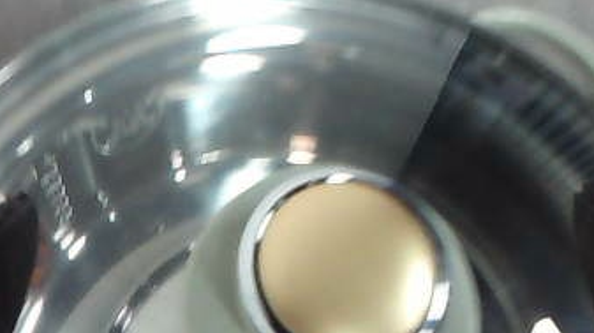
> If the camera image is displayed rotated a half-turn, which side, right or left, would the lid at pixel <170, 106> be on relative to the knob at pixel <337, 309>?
right
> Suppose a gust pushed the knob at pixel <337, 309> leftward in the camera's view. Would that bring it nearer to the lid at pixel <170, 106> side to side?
yes
